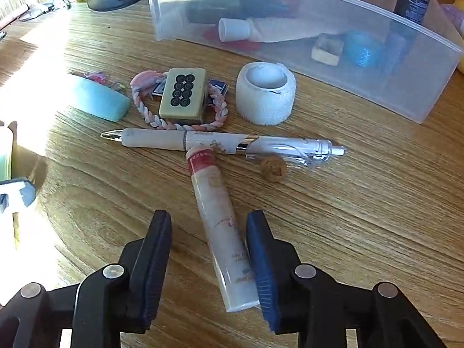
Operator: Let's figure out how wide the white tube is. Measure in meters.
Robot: 0.014
